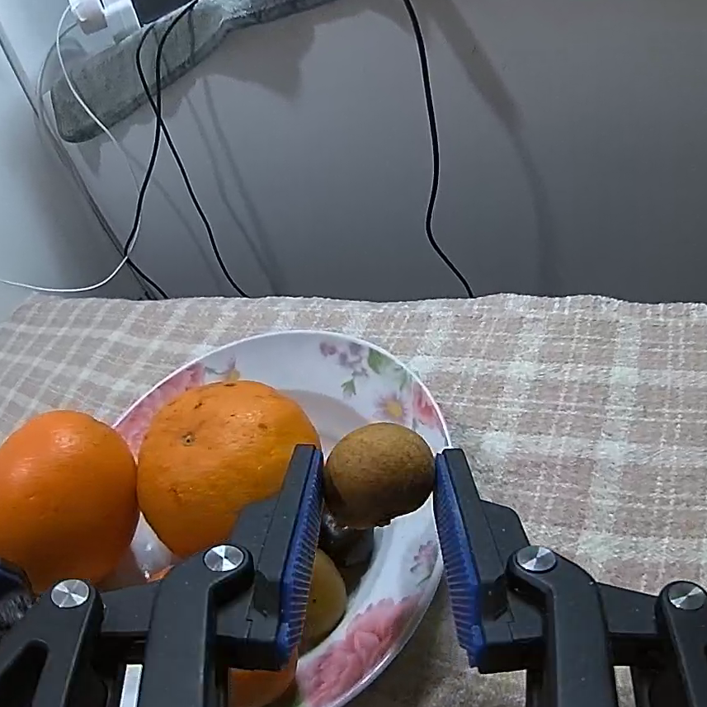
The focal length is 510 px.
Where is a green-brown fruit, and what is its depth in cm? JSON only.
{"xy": [379, 469], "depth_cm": 11.1}
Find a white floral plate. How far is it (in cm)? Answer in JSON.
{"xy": [343, 380], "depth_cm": 21.5}
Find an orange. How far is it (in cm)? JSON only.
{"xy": [54, 506], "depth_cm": 13.9}
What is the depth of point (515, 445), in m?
0.194
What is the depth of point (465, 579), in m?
0.078
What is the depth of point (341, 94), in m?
0.362
